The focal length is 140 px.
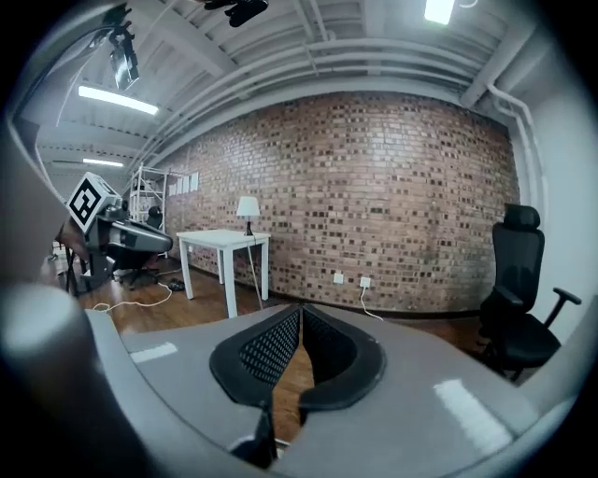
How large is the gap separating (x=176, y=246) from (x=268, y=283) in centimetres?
220.6

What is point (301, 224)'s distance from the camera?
4.514 feet

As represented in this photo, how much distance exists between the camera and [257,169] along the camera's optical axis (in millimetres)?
1481

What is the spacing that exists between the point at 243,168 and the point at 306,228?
3.506 feet

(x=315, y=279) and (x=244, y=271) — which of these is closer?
(x=315, y=279)

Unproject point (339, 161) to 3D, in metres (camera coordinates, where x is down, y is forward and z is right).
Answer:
(-0.699, 1.200, 0.354)

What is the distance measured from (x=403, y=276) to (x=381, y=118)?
153.5 centimetres

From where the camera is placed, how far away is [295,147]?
131.7 cm

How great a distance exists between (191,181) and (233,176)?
103.9 centimetres

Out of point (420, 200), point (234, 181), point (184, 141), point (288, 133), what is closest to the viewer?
point (420, 200)

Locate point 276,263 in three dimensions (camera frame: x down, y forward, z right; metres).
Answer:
(0.305, 1.507, -0.279)

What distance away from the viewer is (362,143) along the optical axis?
1.114 metres

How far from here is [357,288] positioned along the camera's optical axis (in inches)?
49.47

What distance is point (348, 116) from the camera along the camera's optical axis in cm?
111.5

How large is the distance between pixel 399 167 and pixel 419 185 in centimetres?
23.7

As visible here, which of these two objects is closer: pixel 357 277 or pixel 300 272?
pixel 357 277

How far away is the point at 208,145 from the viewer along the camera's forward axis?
5.654ft

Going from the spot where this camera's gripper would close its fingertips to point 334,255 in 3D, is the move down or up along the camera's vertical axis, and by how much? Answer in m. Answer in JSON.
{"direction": "down", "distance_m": 0.131}

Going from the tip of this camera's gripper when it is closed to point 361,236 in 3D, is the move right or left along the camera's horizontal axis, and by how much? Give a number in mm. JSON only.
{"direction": "right", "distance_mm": 541}

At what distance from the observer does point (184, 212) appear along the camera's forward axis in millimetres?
2024

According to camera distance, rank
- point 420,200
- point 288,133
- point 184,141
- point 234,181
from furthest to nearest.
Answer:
point 184,141
point 234,181
point 288,133
point 420,200

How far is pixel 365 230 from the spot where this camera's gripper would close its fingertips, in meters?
1.235

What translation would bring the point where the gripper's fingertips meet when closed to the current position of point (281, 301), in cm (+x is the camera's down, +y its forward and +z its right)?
(68.8, 139.6, -21.9)

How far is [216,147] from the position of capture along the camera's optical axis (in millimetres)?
1673

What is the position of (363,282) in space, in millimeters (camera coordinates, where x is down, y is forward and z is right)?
(440, 1230, 587)

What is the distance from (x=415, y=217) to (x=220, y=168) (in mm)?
2339
